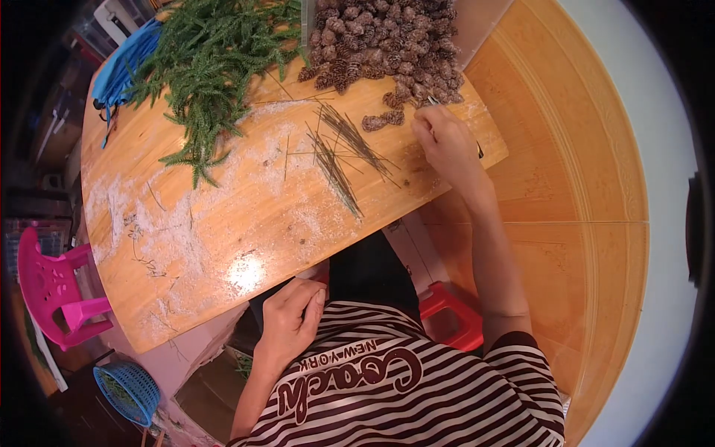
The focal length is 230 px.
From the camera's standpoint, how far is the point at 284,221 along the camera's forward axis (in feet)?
0.985

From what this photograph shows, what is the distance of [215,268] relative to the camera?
0.286m

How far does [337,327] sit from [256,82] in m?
0.427

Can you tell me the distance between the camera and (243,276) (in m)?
0.294

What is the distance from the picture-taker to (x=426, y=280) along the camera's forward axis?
1103mm

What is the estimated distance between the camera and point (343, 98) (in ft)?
1.022

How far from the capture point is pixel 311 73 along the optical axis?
286mm

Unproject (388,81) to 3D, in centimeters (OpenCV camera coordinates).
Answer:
(5.6, -24.9, 32.3)

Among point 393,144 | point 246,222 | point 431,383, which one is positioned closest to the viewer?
point 431,383

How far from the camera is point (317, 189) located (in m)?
0.307

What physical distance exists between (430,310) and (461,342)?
28.8 centimetres

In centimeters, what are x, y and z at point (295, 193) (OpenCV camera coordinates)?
(-8.2, -4.9, 30.3)

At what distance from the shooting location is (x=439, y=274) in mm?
1126

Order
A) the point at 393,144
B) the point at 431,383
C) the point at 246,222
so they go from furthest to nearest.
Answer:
the point at 393,144
the point at 246,222
the point at 431,383

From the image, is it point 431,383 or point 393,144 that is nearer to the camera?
point 431,383

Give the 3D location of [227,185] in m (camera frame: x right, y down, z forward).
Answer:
(-0.182, -0.062, 0.286)

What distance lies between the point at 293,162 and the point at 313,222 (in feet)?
0.291

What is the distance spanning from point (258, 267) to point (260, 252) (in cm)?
2.2

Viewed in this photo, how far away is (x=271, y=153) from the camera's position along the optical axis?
0.294 meters

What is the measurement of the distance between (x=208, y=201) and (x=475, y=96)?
50.6 centimetres

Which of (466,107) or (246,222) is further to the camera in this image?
(466,107)

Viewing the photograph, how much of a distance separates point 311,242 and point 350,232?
55 mm
